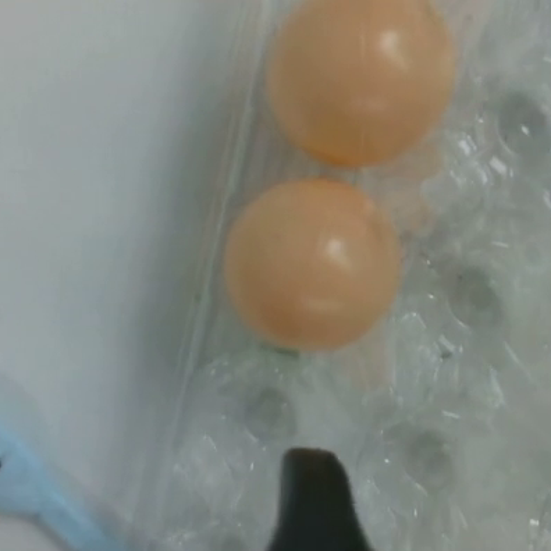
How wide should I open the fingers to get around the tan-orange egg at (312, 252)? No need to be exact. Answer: 4cm
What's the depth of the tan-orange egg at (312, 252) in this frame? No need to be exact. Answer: 19cm
